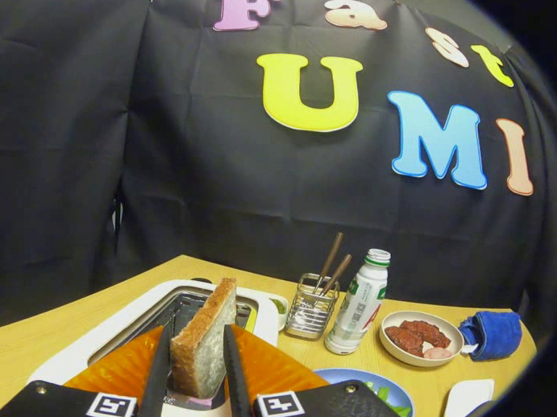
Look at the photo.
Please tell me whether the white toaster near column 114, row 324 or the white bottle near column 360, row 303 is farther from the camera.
the white bottle
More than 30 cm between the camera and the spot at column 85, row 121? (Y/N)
Y
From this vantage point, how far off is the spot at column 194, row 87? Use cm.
67.3 cm
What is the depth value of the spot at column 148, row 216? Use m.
0.709 m
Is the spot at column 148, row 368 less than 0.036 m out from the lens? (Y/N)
N
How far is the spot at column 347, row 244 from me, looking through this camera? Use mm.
672 mm
